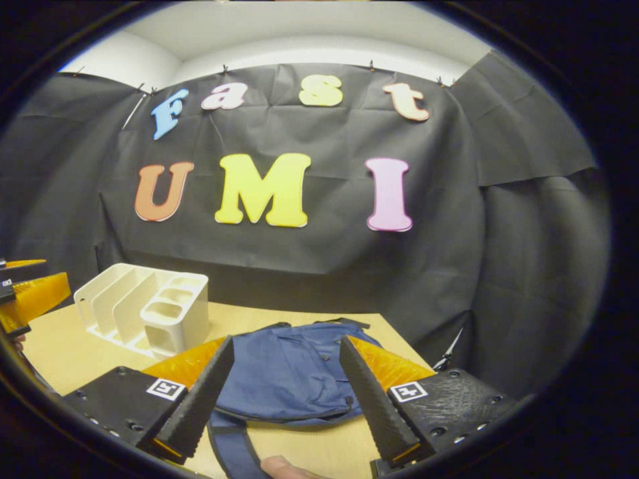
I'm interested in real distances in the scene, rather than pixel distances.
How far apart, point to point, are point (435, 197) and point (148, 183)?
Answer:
1154 millimeters.
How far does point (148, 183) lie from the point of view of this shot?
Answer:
699 millimeters.
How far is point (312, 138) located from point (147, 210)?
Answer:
758 millimeters.
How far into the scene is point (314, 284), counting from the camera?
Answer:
752 millimeters.
